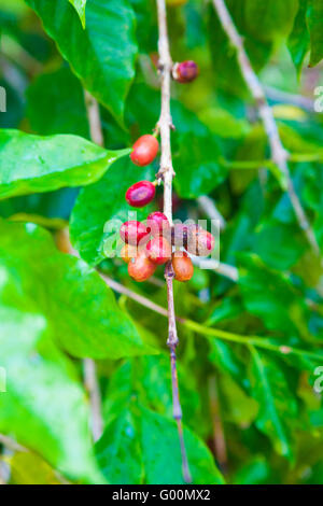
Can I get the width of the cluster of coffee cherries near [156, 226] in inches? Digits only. 1.5
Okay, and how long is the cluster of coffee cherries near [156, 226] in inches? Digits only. 3.7
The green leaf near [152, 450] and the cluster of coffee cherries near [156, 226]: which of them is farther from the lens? green leaf
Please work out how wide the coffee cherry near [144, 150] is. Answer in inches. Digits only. 0.5
